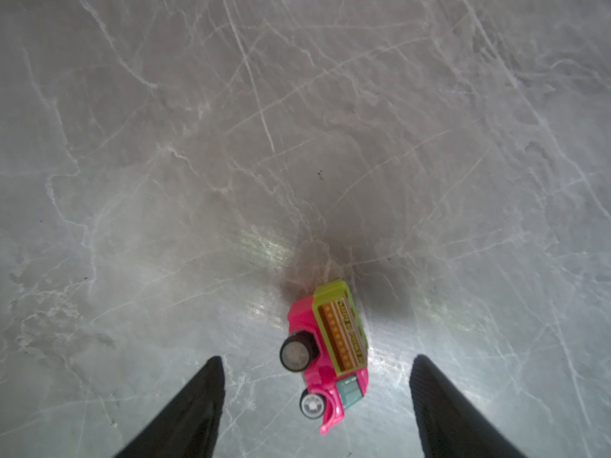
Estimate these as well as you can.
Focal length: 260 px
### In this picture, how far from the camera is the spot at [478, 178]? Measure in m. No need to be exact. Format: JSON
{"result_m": 0.11}

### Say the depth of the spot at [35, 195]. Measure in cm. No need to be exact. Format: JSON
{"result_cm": 15}

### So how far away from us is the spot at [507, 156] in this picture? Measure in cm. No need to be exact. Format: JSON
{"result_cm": 11}

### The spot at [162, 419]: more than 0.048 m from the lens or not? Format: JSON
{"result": true}

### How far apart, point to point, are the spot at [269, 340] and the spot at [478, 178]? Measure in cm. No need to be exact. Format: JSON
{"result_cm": 12}

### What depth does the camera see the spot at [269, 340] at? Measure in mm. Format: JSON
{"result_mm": 136}

